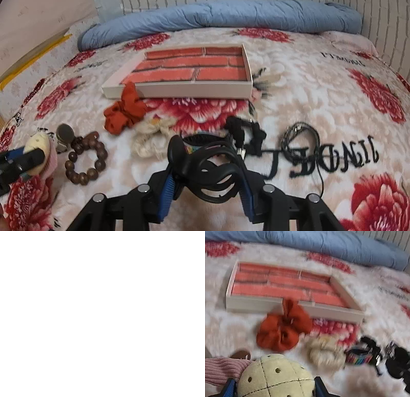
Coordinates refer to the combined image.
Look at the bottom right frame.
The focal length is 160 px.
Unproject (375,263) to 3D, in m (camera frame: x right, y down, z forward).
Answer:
(0.484, -0.367, 1.034)

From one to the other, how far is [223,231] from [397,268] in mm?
1162

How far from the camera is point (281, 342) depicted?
0.247 m

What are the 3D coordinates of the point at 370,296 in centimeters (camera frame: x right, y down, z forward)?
(25.2, -7.7, 61.4)

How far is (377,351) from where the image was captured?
1.028 ft

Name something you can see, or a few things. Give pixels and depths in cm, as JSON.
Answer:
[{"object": "rainbow-striped clip", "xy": [359, 357], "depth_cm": 28.7}]

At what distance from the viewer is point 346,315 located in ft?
1.277

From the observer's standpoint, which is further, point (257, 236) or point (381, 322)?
point (257, 236)

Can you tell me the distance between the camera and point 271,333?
0.250 meters

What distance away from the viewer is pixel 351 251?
972 millimetres

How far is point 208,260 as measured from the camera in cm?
49.2

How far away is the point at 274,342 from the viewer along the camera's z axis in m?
0.248

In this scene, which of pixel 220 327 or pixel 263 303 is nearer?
pixel 220 327

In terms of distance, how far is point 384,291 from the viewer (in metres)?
0.764

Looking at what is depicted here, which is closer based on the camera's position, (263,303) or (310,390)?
(310,390)

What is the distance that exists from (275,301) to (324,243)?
74.4cm

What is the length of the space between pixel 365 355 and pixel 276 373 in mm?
244

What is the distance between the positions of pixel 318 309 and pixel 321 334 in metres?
0.056
